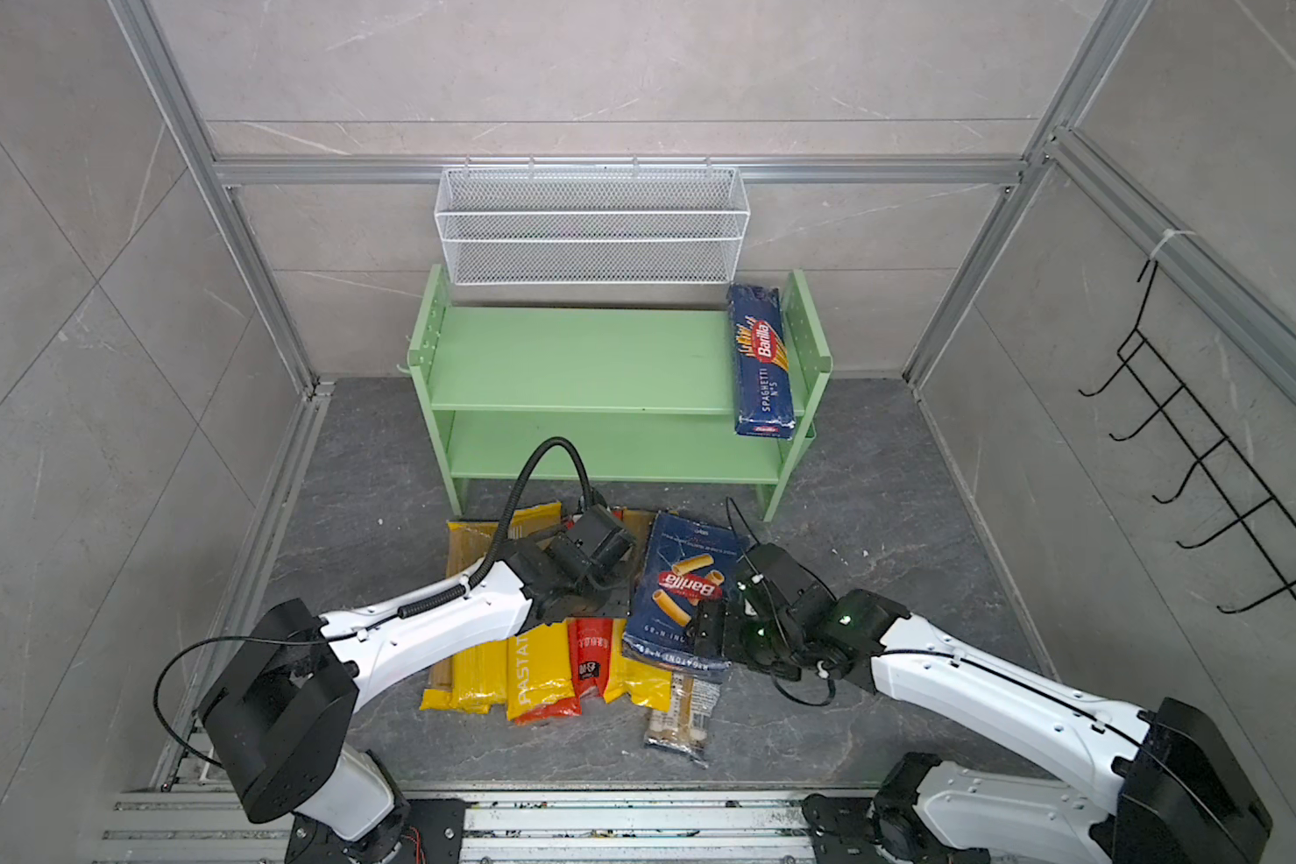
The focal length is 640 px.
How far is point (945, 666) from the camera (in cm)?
52.3
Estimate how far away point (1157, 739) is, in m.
0.46
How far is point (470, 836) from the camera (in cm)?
76.2
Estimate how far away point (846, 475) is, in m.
1.09
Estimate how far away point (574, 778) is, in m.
0.80
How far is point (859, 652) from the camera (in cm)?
56.3
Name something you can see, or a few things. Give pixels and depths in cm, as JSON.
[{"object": "black wire hook rack", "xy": [1221, 467], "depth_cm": 68.6}, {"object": "white wire mesh basket", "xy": [486, 237], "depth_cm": 95.2}]
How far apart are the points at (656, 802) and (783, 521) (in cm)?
45.7
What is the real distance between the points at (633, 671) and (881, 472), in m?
0.57
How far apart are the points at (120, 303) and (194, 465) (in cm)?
23.8
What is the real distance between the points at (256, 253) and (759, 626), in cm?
93.8
